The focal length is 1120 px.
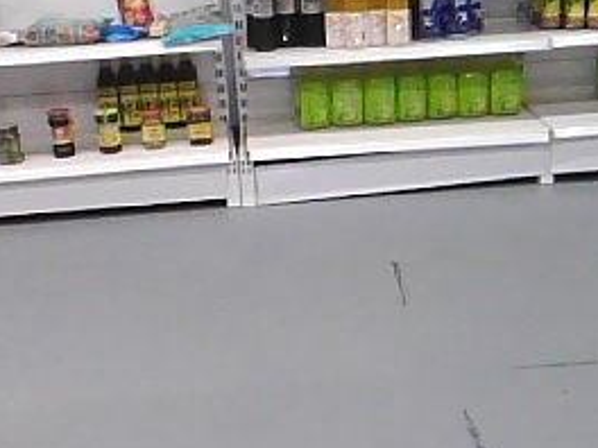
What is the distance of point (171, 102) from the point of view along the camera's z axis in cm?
344.4

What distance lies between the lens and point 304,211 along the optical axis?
3210mm

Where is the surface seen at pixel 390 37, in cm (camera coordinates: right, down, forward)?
(26.6, -54.0, 325.7)

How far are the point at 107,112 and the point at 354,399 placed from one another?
1497mm

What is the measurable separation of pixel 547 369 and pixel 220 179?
53.38 inches

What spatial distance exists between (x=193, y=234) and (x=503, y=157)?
3.135ft

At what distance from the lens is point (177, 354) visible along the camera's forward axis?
2374mm

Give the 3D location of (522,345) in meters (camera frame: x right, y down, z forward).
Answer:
(0.465, 0.254, 2.316)

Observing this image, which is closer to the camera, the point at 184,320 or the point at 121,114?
the point at 184,320

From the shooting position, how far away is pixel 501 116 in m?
3.49

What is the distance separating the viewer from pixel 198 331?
2472mm

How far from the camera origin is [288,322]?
2.50 metres

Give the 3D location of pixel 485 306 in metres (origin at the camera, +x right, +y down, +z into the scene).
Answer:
(0.424, 0.188, 2.521)

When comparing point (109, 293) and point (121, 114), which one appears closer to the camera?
point (109, 293)

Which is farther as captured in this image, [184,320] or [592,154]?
[592,154]

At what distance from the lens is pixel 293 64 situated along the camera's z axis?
10.674 ft

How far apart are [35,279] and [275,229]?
2.174 ft

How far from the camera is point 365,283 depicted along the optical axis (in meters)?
2.68

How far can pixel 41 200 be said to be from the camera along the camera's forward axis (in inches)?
127.70

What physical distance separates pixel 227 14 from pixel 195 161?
0.53 meters

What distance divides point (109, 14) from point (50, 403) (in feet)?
5.52
